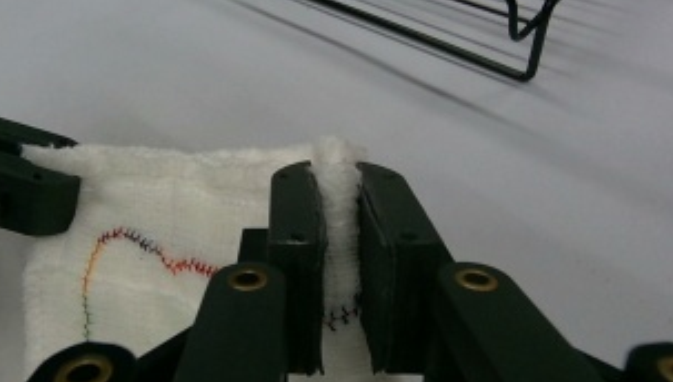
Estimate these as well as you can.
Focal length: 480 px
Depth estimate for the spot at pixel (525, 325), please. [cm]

Around 6.3 cm.

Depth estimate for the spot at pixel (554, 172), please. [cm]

Around 19.7 cm.

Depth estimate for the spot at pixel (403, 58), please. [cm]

Around 24.7 cm.

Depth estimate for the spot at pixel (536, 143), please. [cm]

Around 20.6 cm.

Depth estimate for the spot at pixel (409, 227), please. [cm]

Around 8.2 cm.

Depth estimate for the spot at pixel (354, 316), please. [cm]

Around 9.8 cm.

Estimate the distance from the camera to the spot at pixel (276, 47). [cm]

About 26.6 cm from the camera.

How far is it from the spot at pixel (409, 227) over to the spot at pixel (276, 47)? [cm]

Estimated: 20.9 cm.

